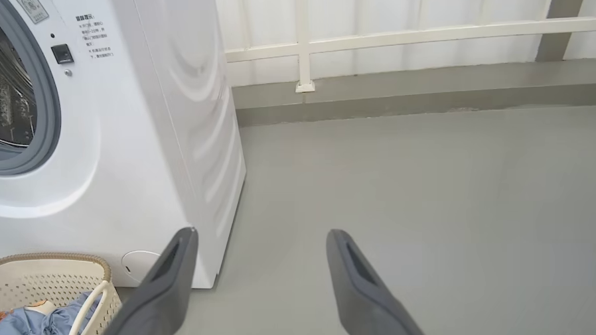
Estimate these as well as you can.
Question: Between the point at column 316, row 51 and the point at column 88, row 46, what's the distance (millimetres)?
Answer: Roughly 932 mm.

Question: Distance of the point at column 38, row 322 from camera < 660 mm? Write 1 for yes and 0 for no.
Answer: 1

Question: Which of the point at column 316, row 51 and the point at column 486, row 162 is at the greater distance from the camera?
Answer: The point at column 316, row 51.

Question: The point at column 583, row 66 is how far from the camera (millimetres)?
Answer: Roughly 1213 mm.

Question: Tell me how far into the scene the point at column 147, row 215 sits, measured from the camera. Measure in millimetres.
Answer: Roughly 489 mm.

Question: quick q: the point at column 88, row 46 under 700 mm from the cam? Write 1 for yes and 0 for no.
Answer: 1

